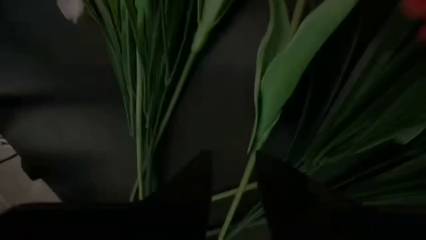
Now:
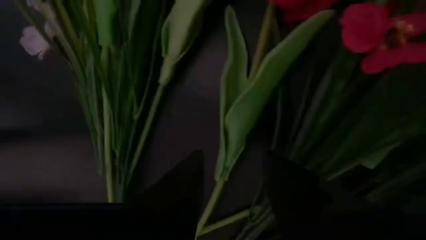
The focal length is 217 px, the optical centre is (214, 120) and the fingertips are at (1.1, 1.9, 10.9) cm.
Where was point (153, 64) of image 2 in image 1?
[186, 30]
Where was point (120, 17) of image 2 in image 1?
out of view
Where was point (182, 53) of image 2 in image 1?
[216, 19]
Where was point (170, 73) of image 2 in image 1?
[203, 40]
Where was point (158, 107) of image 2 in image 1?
[189, 74]
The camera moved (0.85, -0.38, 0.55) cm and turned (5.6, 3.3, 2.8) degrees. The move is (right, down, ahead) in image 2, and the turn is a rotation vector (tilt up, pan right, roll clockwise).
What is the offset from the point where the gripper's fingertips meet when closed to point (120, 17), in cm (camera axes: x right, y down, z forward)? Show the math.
Same point in image 1: out of view, so can't triangulate
Depth by eye ≈ 14.3 cm
Right of the camera ≈ -6.3 cm
Down from the camera ≈ -6.9 cm
From the fingertips = (right, down, depth) - fingertips = (-6.3, -6.9, 14.3) - (1.1, 1.9, 10.9) = (-7.4, -8.8, 3.4) cm
Between the fingers? no
